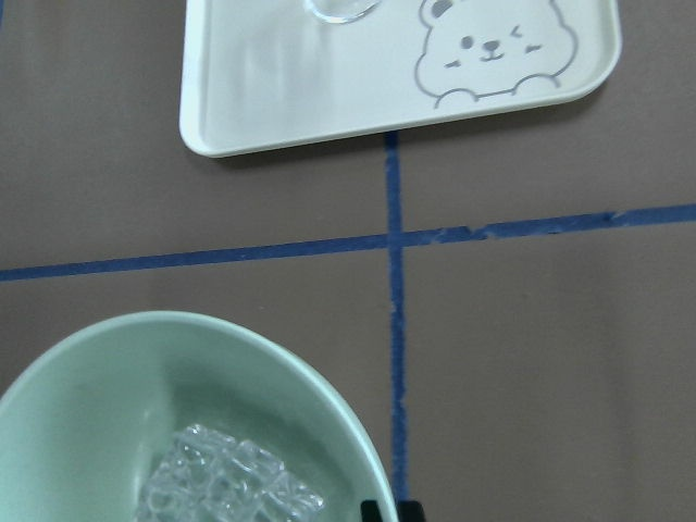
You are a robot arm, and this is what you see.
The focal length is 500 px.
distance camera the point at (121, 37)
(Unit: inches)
17.8 inches

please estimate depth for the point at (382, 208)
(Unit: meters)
0.347 meters

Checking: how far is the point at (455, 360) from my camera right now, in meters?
0.316 meters

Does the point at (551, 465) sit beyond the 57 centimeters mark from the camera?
No

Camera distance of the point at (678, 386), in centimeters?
27.8 centimeters

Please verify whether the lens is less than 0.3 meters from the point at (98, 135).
No

